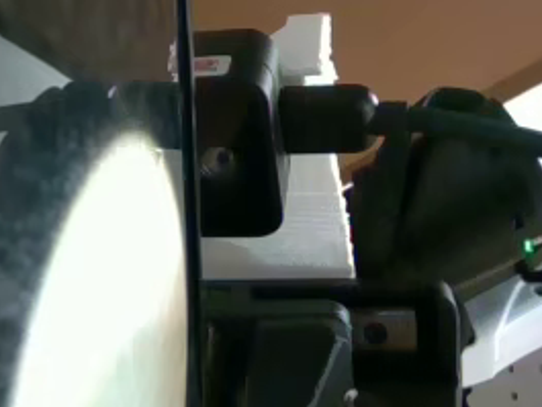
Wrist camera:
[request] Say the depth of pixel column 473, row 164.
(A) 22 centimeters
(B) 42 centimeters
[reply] (A)
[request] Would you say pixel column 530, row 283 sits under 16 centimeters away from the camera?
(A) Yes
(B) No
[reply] (B)
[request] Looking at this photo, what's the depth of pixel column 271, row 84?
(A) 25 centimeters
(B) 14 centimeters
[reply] (B)
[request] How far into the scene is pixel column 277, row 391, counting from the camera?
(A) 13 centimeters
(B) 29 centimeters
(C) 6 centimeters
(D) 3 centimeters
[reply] (A)
